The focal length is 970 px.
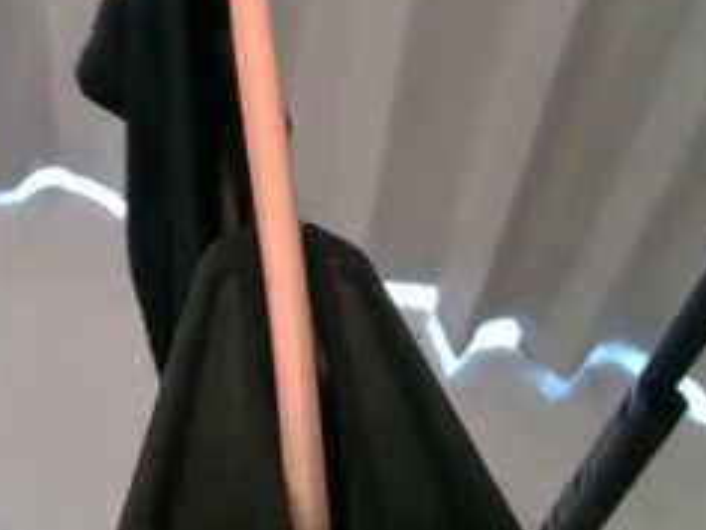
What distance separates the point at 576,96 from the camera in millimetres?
1213

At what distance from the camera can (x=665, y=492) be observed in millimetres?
1415

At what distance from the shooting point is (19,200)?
1.592 metres

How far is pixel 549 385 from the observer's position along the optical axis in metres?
1.515

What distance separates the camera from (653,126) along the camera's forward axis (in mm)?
1194

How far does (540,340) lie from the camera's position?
150.6 centimetres

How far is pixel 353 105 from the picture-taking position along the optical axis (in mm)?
1353

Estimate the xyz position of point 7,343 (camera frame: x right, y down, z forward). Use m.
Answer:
(-0.521, 0.118, 1.403)

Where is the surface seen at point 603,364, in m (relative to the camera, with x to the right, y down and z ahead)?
(0.370, 0.151, 1.543)

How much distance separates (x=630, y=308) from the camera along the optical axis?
144.4 cm

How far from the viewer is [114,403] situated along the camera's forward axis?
1.369m
